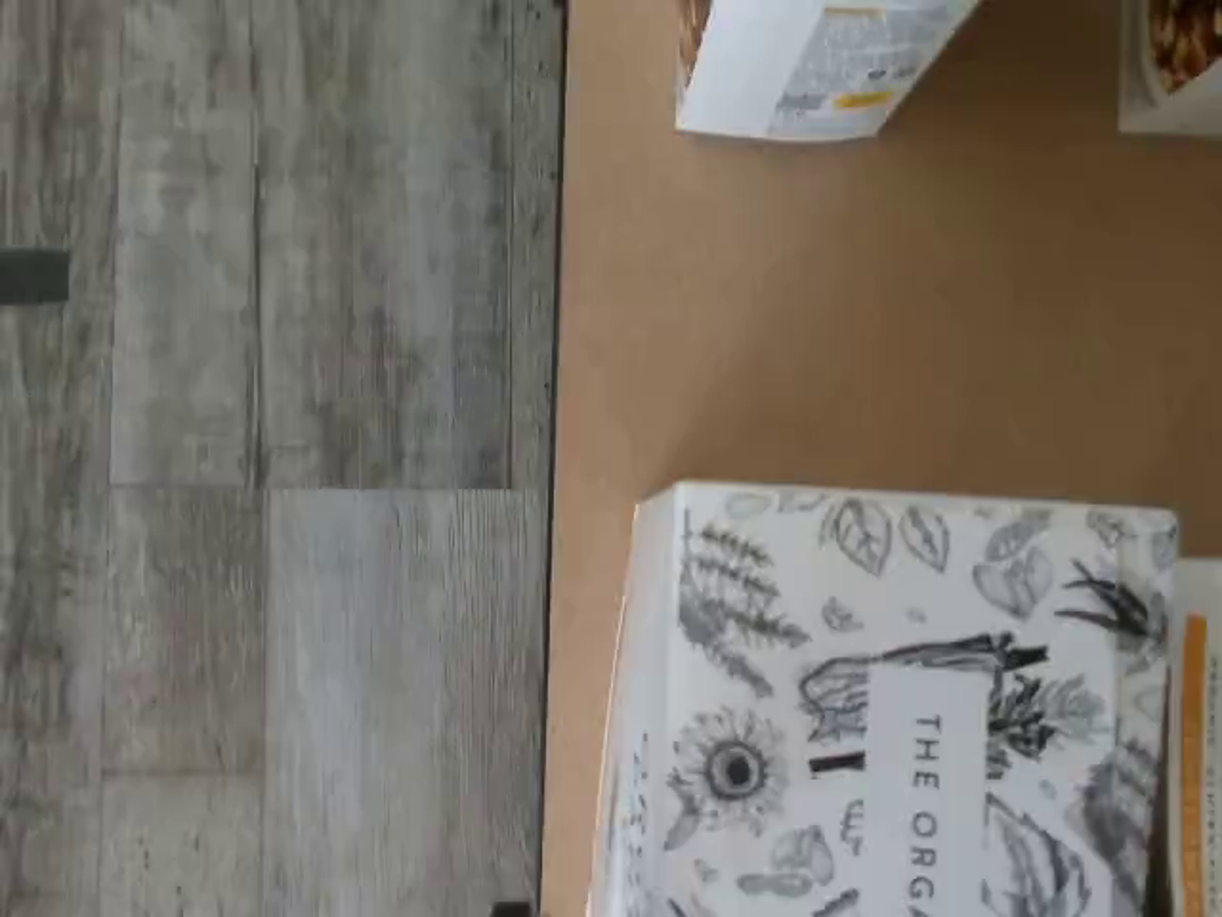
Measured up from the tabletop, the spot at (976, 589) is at nineteen centimetres.
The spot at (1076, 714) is nineteen centimetres above the tabletop.
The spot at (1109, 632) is nineteen centimetres above the tabletop.
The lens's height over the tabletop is thirty-three centimetres.
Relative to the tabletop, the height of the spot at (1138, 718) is nineteen centimetres.
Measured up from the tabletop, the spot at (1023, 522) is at eighteen centimetres.
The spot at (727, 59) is six centimetres above the tabletop.
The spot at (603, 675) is zero centimetres above the tabletop.
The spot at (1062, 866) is nineteen centimetres above the tabletop.
